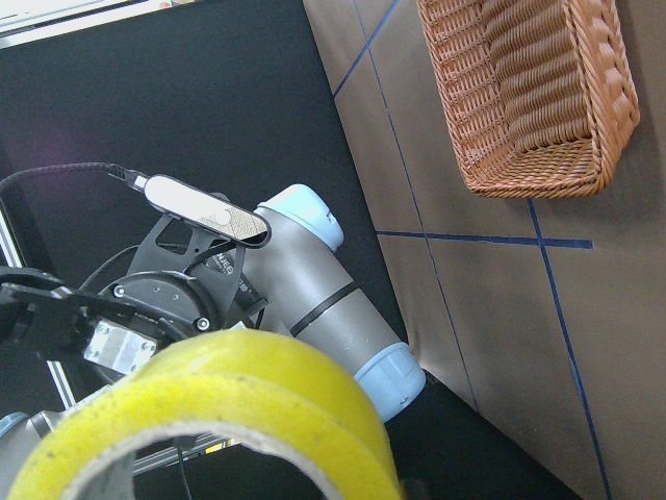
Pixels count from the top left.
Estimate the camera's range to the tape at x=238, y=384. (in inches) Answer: 4.2
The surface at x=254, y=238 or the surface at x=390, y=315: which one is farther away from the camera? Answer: surface at x=390, y=315
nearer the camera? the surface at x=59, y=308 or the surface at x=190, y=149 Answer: surface at x=59, y=308
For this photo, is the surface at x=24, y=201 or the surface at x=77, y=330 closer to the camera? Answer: surface at x=77, y=330
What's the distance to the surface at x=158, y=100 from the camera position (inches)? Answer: 51.2
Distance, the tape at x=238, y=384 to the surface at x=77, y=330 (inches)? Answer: 8.7
